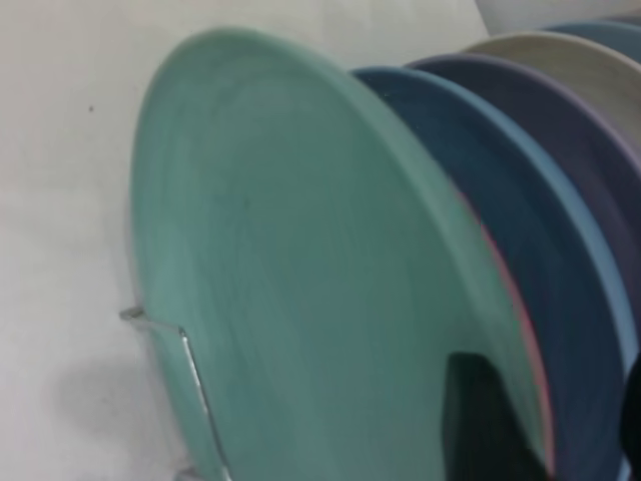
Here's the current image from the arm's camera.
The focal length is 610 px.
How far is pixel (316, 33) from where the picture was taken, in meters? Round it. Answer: 0.38 m.
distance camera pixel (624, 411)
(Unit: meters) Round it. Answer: 0.13 m.
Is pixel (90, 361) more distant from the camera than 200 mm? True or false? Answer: True.
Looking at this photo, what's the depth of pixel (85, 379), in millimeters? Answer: 295 mm.
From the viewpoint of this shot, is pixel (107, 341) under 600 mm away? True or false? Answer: True.
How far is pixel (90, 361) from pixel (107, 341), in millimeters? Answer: 12 mm.
